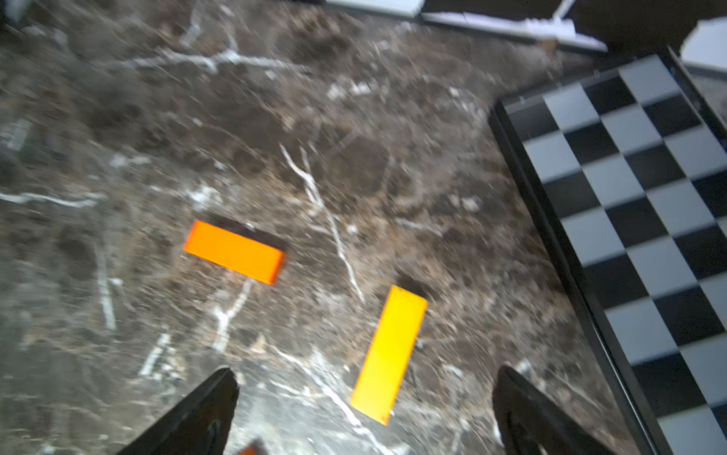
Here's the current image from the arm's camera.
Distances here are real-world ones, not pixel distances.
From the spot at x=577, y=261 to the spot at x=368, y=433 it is 7.8 in.
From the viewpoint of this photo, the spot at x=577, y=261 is 7.3 in away.
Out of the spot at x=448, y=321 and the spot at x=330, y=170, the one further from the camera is the spot at x=330, y=170.
